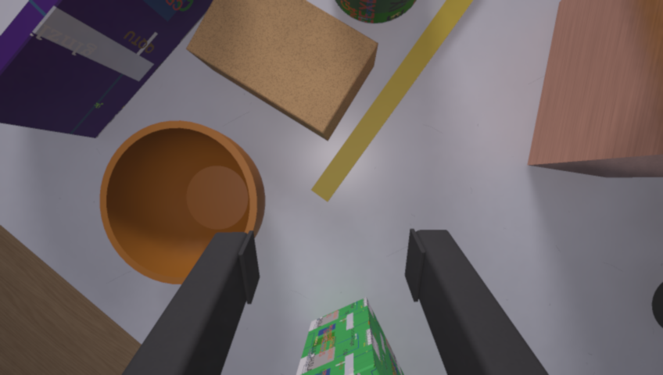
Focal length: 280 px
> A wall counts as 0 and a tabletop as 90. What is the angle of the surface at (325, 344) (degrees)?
0
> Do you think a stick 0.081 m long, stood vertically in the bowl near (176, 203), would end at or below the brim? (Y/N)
N
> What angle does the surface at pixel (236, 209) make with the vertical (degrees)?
90
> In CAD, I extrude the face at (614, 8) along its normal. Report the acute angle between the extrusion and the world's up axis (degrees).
90
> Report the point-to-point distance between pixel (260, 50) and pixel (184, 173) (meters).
0.117
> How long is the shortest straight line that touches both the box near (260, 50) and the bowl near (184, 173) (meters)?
0.036
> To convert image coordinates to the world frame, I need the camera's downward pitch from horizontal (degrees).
85
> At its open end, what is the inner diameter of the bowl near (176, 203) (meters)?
0.097
